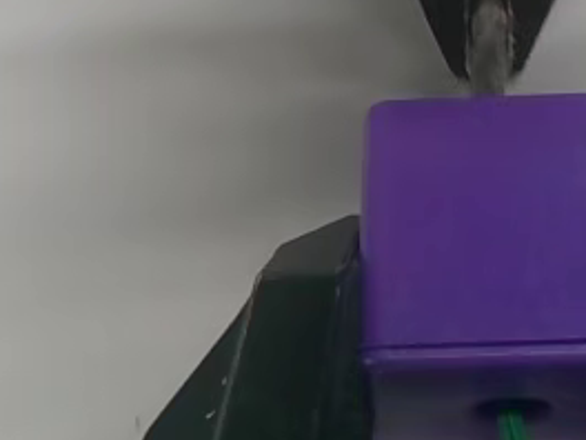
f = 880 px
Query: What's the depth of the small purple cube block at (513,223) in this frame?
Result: 8.1 centimeters
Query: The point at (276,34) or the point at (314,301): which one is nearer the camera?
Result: the point at (314,301)
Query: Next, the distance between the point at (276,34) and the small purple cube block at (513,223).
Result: 5.5 centimeters
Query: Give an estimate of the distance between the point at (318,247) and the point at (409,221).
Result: 0.9 centimeters
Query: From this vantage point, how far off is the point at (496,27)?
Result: 10.3 centimeters
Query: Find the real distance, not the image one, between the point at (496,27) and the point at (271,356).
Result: 5.4 centimeters
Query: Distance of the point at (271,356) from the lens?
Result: 6.9 centimeters
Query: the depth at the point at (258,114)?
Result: 11.9 centimeters
